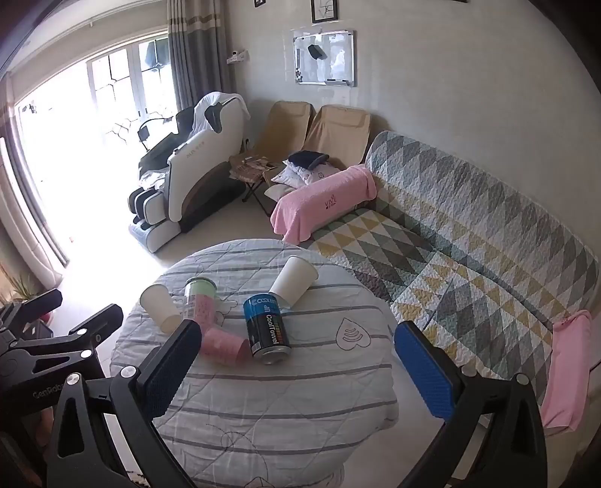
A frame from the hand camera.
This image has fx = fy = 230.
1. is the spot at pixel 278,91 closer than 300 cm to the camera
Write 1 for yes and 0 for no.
1
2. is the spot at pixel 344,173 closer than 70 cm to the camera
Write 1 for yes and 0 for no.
0
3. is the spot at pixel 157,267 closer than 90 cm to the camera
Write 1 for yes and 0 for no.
0
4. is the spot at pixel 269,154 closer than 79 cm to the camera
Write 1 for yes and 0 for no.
0
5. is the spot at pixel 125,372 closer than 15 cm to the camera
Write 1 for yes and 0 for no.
1
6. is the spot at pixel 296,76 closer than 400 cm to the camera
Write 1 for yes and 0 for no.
1
